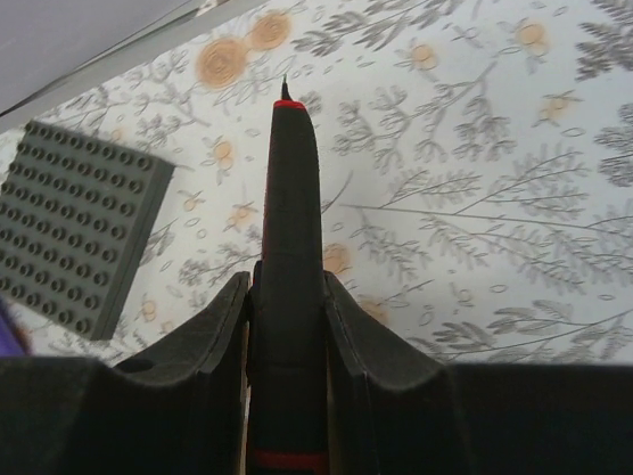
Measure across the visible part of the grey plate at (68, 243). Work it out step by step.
Actual size ≈ 12.5 cm
Edge pixels: (37, 312), (101, 140)
Size in pixels = sqrt((101 - 37)^2 + (312 - 140)^2) = 184 px
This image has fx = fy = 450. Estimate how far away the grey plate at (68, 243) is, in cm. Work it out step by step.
Distance from the camera = focal length * actual size / size in pixels = 450 * 12.5 / 184 = 30.6 cm
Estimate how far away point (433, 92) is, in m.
0.26
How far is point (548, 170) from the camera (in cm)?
23.0
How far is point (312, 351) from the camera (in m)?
0.11
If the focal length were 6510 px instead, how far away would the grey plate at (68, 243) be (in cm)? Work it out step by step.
Distance from the camera = focal length * actual size / size in pixels = 6510 * 12.5 / 184 = 442.3 cm
